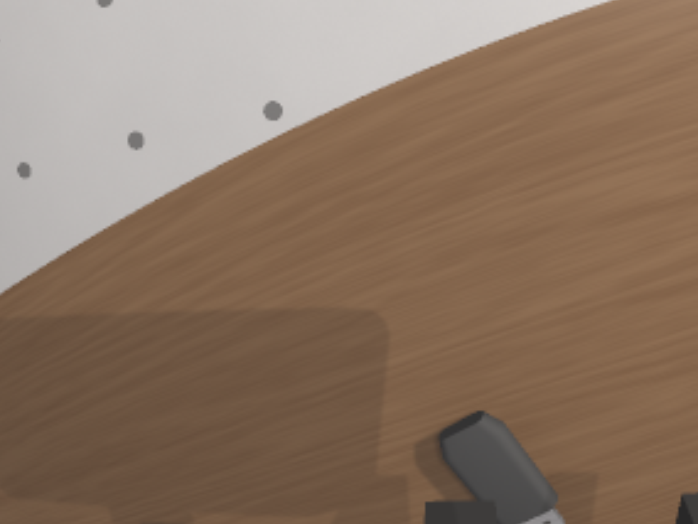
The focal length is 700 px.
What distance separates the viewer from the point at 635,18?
13.9 centimetres

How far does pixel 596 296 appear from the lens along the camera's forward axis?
0.537 ft

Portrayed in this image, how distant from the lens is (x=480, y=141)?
156 millimetres

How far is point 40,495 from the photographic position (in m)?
0.227

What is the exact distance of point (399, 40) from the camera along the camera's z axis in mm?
152

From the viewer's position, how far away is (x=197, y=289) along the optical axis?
0.183 meters

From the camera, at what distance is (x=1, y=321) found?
20.0 centimetres

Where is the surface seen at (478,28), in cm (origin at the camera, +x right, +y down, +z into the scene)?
(2.7, -5.2, 14.7)

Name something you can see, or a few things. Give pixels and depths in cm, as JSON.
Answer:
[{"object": "plug", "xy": [502, 476], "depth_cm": 17.9}]

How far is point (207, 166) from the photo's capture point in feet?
0.560
